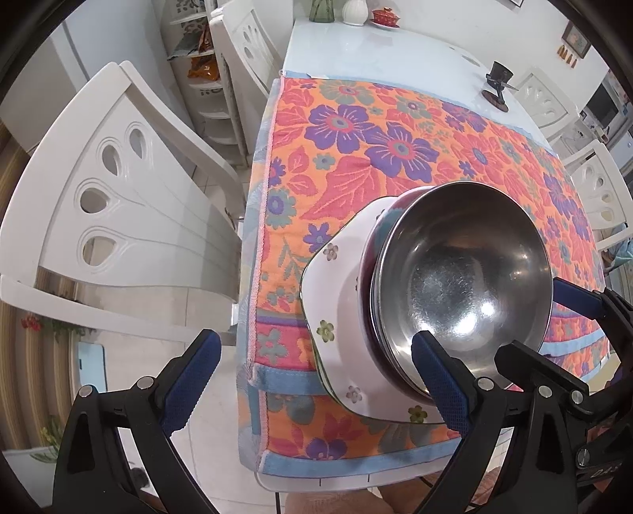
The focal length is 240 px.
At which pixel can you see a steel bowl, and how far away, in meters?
[467, 272], 0.137 meters

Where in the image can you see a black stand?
(499, 85)

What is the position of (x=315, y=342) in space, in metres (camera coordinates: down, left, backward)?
(0.054, -0.001, -0.159)

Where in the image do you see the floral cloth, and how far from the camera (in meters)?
(395, 157), 0.278 meters

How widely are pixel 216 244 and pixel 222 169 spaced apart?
0.157 meters

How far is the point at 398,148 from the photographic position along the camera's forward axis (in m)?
0.285

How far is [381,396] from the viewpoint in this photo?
150 mm

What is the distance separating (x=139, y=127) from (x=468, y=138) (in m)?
0.534

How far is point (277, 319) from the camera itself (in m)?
0.205

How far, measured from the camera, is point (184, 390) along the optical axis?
2.85 inches

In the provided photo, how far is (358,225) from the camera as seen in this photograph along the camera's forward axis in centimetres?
19.3

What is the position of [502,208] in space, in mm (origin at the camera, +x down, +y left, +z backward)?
(-32, -111, -109)

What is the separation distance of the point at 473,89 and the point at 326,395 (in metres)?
0.758

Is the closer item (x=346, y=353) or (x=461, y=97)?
(x=346, y=353)

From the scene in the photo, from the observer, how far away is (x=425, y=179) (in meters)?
0.270

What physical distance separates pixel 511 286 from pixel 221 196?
1.212 metres

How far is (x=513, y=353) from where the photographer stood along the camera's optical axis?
0.242 ft

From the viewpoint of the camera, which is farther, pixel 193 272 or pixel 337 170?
pixel 193 272

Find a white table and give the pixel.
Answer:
[376,51]

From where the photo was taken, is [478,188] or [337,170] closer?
[478,188]

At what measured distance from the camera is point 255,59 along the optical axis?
0.391 metres
